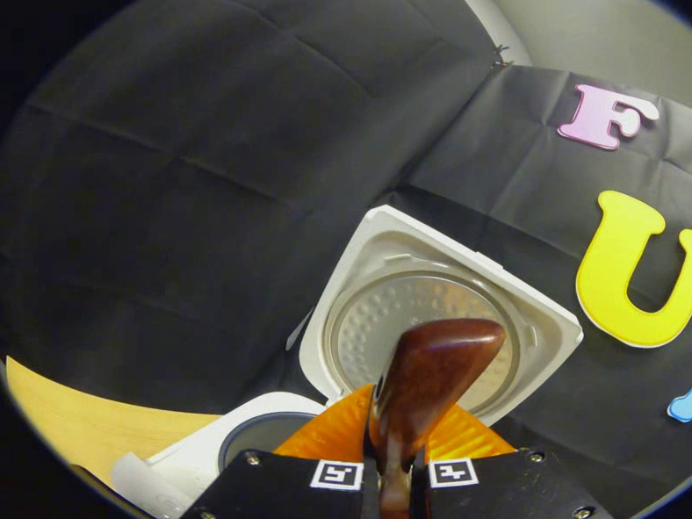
(1) Which is nearer to the camera, would you say: the point at <339, 76> or the dark wooden spoon at <434, 365>?
Solution: dark wooden spoon at <434, 365>
(2) Which is nearer to us in this shot, the point at <459, 140> or the point at <268, 75>?
Solution: point at <268, 75>
(3) Okay, the point at <368, 168> versus the point at <609, 199>: which one's closer to the camera?
Solution: point at <609, 199>
(4) Tell me how far into the scene the point at <262, 278> sits, measured from the camera. Measure in cm. Just the number.
Solution: 66.8
(5) distance from camera to the point at <540, 74> in cm? Just the number.
Solution: 63.2
(6) How far is the point at <609, 199> from the dark wooden spoon at <434, 365> in cm? Just the number.
Solution: 65.6
